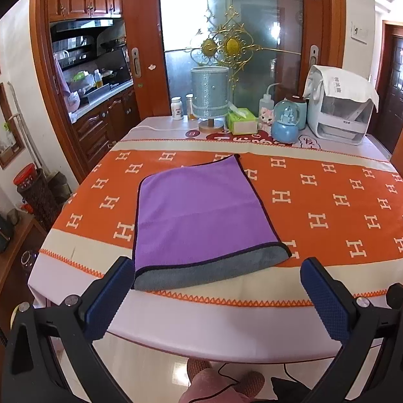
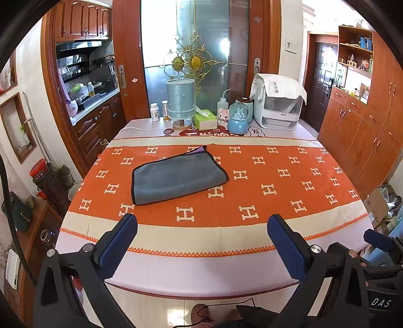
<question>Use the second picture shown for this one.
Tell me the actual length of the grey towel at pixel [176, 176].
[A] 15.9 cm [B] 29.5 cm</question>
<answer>B</answer>
